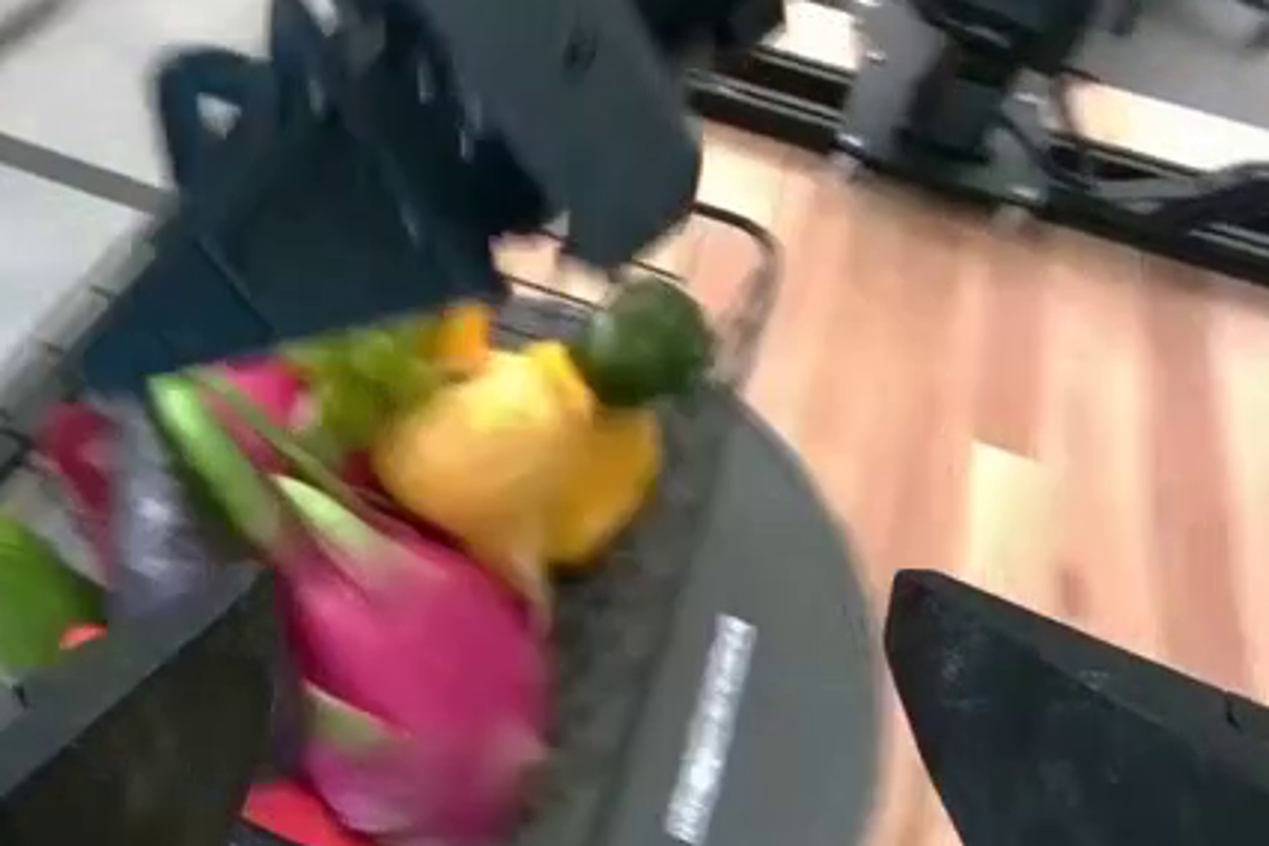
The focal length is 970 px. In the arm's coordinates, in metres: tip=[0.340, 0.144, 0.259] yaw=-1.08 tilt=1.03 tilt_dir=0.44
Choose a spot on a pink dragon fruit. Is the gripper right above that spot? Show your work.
Pink dragon fruit: pixel (424, 659)
Where the gripper would land: below the picture
Offset right in the picture ≈ -0.026 m
Offset up in the picture ≈ 0.076 m
Picture right, in the arm's axes = (cos(yaw), sin(yaw)) = (cos(-1.08), sin(-1.08)) = (0.471, -0.882)
Picture up, in the arm's axes = (-sin(yaw), cos(yaw)) = (0.882, 0.471)
Move = offset right · picture right + offset up · picture up = -0.026 · (0.471, -0.882) + 0.076 · (0.882, 0.471) = (0.055, 0.059) m
Target = tip + move = (0.340, 0.144) + (0.055, 0.059) = (0.395, 0.203) m
Distance to move = √(0.055² + 0.059²) = 0.081 m
Lined up (within 0.02 m)? 0.081 ≥ 0.02, so no
